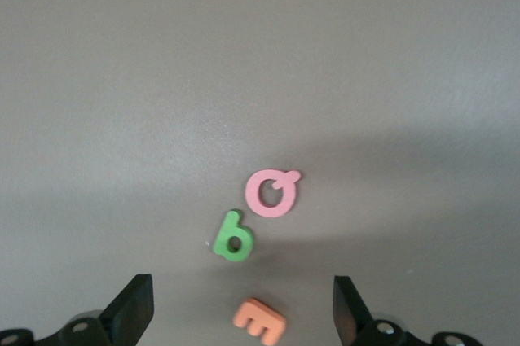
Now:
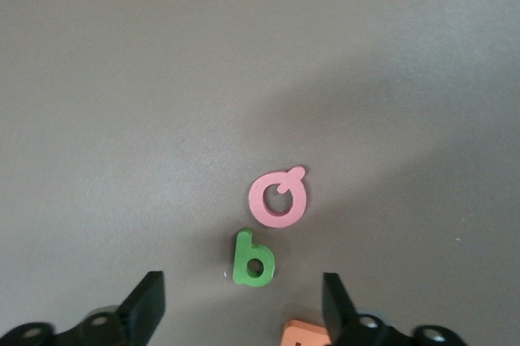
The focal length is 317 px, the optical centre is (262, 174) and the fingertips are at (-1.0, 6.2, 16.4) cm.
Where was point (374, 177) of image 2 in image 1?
[356, 199]
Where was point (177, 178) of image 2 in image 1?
[192, 150]
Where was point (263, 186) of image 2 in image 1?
[262, 178]
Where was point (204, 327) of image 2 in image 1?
[176, 283]
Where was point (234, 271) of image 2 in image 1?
[215, 242]
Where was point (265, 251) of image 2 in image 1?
[247, 232]
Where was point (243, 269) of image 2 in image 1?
[224, 243]
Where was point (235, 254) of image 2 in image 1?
[221, 228]
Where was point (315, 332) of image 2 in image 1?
[267, 313]
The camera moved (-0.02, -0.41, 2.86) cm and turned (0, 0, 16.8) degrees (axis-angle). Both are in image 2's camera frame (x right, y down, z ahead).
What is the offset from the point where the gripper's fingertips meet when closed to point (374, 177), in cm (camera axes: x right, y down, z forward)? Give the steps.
Same point in image 1: (356, 199)
Lens distortion: small
With the camera's turn undone = (356, 199) rotated by (0, 0, -16.8) degrees = (359, 171)
Disparity in x = 359 - 374 = -15 px
Pixels from centre = 359 - 262 = 97 px
Depth = (focal length * move right - pixels from centre * move ahead) / disparity = (317 * (-0.02) - 97 * 2.86) / (-15) = (-6.34 - 277.42) / (-15) = -283.76 / (-15) = 18.9 cm
Right of the camera = (x - centre x) * depth / focal length = (374 - 262) * 18.9 / 317 = 6.7 cm
Down from the camera = (y - centre y) * depth / focal length = (177 - 174) * 18.9 / 317 = 0.2 cm
From the fingertips = (right, down, depth) - fingertips = (6.7, 0.2, 18.9) - (-1.0, 6.2, 16.4) = (7.7, -6.0, 2.5) cm
Between the fingers? no
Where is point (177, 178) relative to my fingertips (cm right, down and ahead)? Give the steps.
Same point in image 1: (192, 150)
Lens distortion: small
With the camera's turn undone = (192, 150) rotated by (0, 0, -16.8) degrees = (188, 171)
Disparity in x = 188 - 177 = 11 px
Pixels from centre = 188 - 262 = -74 px
Depth = (focal length * move right - pixels from centre * move ahead) / disparity = (317 * (-0.02) - (-74) * 2.86) / 11 = (-6.34 - (-211.64)) / 11 = 205.3 / 11 = 18.7 cm
Right of the camera = (x - centre x) * depth / focal length = (177 - 262) * 18.7 / 317 = -5.0 cm
Down from the camera = (y - centre y) * depth / focal length = (178 - 174) * 18.7 / 317 = 0.2 cm
From the fingertips = (right, down, depth) - fingertips = (-5.0, 0.2, 18.7) - (-1.0, 6.2, 16.4) = (-4.0, -6.0, 2.3) cm
Between the fingers? no
